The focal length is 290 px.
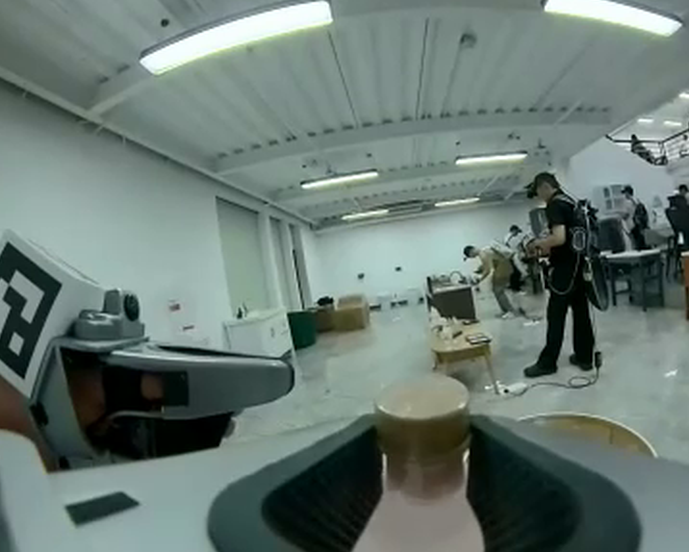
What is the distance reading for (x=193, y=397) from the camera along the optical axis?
0.14m

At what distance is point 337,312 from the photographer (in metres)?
5.80

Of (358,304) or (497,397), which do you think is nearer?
(497,397)

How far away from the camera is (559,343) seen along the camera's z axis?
1.88 meters

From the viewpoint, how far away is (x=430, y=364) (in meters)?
2.90

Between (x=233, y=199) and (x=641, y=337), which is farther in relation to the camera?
(x=233, y=199)

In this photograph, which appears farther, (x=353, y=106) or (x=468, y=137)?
(x=468, y=137)

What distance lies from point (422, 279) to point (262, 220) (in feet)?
10.21

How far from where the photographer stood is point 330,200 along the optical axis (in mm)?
5383

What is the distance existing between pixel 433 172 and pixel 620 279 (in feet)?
11.47

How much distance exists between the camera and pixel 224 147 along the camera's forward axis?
339.5cm

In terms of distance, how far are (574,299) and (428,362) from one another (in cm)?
166.3

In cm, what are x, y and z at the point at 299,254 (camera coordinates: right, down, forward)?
(-88.8, -40.8, 583.3)

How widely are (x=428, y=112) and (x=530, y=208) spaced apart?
3300mm

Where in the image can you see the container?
[408, 549]

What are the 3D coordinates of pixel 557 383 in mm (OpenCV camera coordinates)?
(1539, 844, 1716)

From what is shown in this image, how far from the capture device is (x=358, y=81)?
7.825 feet

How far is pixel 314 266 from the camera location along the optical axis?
5734mm
